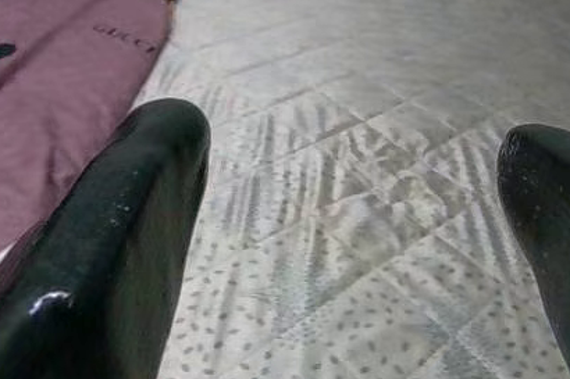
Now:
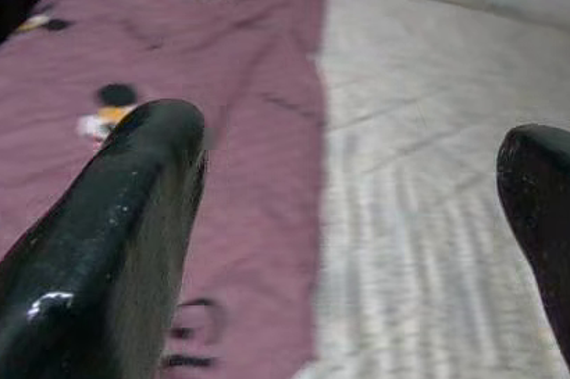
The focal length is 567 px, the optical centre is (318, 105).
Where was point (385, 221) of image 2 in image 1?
hidden
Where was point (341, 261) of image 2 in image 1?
hidden
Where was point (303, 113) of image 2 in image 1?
[134, 41]
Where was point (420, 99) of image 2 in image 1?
[274, 27]
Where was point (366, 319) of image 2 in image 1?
hidden
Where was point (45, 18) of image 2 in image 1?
out of view
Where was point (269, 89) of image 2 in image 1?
[105, 21]
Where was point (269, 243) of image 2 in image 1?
[31, 145]
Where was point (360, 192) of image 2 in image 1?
hidden
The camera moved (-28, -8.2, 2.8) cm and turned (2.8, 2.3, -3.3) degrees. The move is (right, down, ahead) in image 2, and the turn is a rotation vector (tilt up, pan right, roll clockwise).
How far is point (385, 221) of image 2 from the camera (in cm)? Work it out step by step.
Same point in image 1: hidden, so can't triangulate
Depth by eye ≈ 67.8 cm
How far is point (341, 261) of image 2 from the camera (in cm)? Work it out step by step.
Same point in image 1: hidden, so can't triangulate
Depth by eye ≈ 60.9 cm
